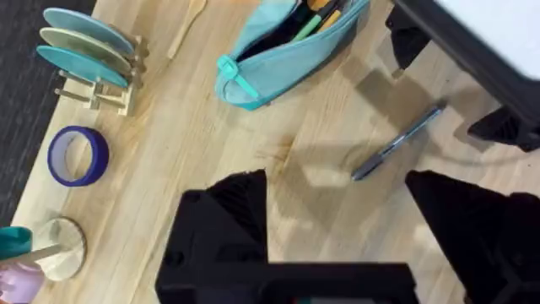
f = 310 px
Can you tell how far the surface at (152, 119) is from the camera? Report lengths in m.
0.481 m.

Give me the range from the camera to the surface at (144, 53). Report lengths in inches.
19.1 in.

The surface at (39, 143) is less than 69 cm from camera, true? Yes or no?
No.

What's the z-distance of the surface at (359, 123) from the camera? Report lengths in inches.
16.0 in.

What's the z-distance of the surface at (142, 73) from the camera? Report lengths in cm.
48.9 cm.

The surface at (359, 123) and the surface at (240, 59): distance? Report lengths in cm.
17.5 cm.

